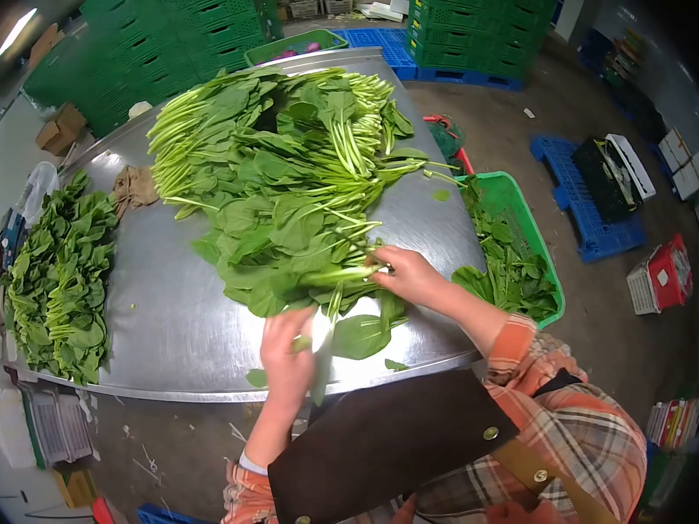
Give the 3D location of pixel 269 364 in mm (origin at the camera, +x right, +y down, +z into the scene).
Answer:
(-94, 123, 295)

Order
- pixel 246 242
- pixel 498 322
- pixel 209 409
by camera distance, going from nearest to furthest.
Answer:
pixel 498 322, pixel 246 242, pixel 209 409

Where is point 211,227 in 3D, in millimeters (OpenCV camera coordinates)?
(-347, -88, 609)

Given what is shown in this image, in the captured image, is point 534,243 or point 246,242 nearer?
point 246,242

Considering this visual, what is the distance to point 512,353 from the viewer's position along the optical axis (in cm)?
29.9

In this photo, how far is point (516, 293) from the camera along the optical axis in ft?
3.102

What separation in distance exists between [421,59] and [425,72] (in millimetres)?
120

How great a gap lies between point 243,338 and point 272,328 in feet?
0.831

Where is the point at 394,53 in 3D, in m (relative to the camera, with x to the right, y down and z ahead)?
(0.441, -1.858, 1.840)

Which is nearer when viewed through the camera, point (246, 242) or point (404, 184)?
point (246, 242)

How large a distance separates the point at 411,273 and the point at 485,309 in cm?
11.7

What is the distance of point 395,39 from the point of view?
1937 millimetres

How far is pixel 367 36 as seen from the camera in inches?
77.35

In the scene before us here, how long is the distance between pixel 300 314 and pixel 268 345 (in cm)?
5.5

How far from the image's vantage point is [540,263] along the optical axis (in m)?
0.829

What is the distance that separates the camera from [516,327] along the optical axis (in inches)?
12.11

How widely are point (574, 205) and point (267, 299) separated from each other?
6.594 ft

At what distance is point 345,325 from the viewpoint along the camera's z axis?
1.694 feet

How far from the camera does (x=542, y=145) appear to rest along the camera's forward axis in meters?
1.540

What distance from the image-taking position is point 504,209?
985mm

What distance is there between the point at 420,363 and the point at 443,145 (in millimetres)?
1146

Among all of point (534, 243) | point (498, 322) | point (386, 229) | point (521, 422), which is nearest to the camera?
point (521, 422)

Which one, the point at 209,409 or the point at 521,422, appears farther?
the point at 209,409
